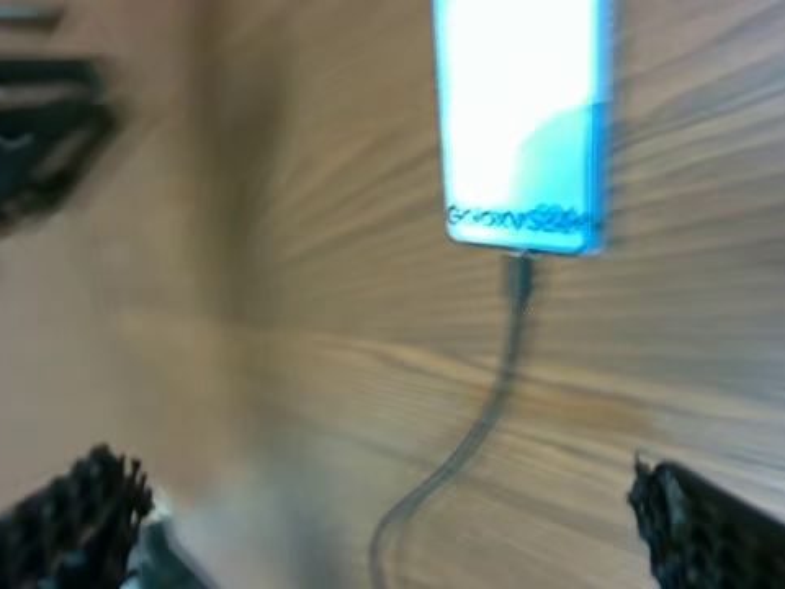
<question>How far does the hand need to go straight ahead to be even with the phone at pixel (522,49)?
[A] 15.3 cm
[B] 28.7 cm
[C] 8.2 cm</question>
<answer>A</answer>
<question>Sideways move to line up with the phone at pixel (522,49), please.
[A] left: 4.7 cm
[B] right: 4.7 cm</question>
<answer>B</answer>
